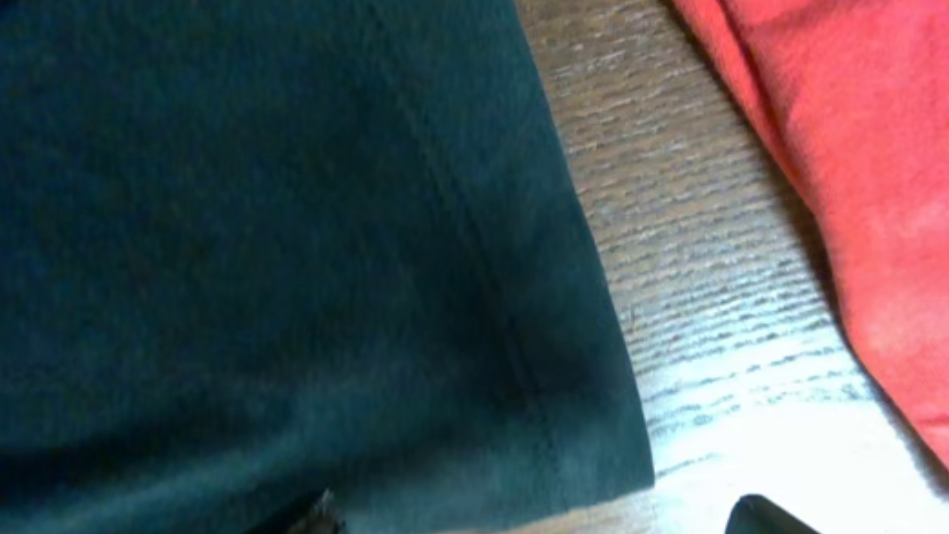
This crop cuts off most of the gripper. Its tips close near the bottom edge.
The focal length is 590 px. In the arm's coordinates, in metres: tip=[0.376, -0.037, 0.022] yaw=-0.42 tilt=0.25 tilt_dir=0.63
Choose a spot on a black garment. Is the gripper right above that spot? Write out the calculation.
Black garment: pixel (286, 309)
Where the gripper would land: (516, 447)
Offset right in the image ≈ -0.045 m
Offset up in the image ≈ 0.029 m
Image right, in the arm's axes = (cos(yaw), sin(yaw)) = (cos(-0.42), sin(-0.42)) = (0.913, -0.408)
Image up, in the arm's axes = (-sin(yaw), cos(yaw)) = (0.408, 0.913)
Move = offset right × image right + offset up × image up = -0.045 × (0.913, -0.408) + 0.029 × (0.408, 0.913) = (-0.029, 0.045) m
Target = tip + move = (0.376, -0.037) + (-0.029, 0.045) = (0.347, 0.008) m
Distance to move = √((-0.029)² + 0.045²) = 0.054 m
Lined up (within 0.02 m)? 0.054 ≥ 0.02, so no
